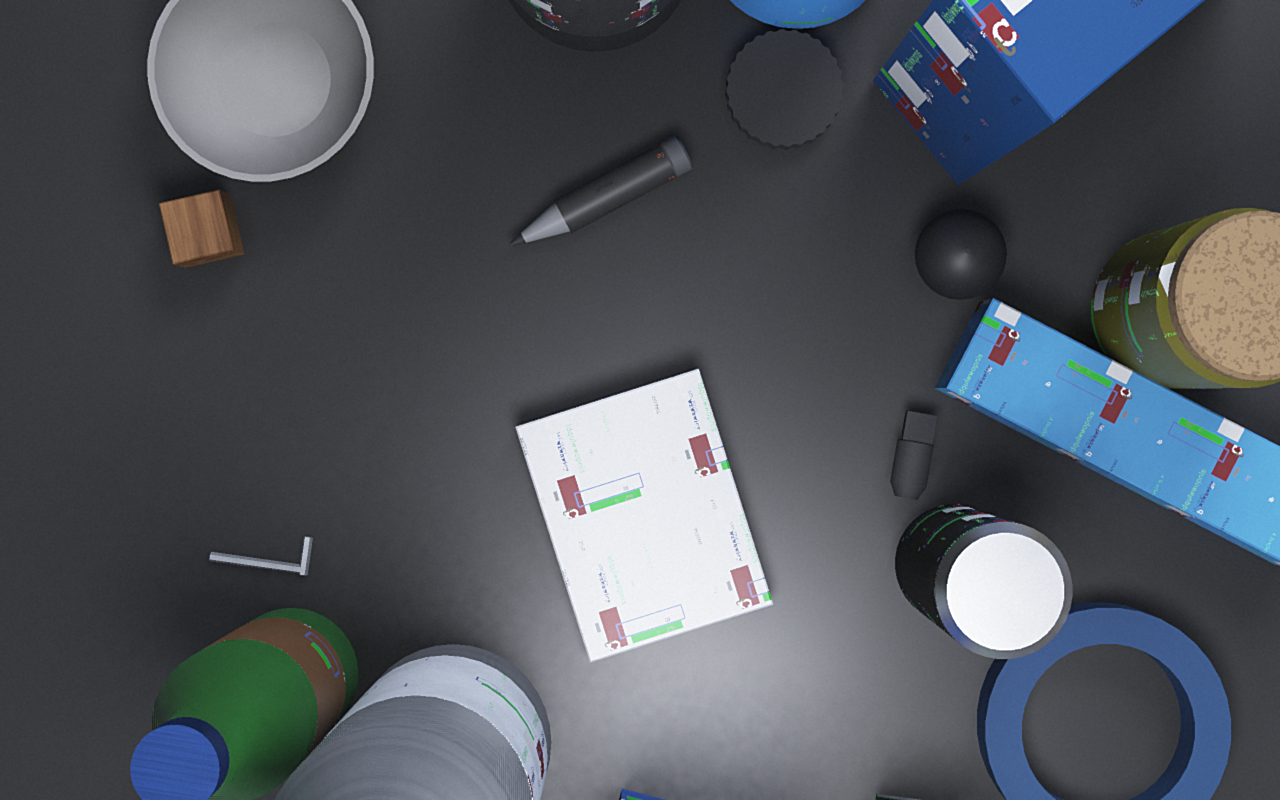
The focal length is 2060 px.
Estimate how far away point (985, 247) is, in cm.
88.4
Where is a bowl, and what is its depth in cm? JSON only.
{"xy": [260, 82], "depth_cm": 91.8}
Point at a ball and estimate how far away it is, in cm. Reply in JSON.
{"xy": [960, 254], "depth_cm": 88.2}
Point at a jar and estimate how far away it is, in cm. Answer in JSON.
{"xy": [1196, 302], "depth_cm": 78.0}
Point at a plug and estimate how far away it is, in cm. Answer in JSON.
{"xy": [913, 455], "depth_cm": 90.7}
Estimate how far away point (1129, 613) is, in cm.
89.8
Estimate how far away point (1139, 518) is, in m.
0.922
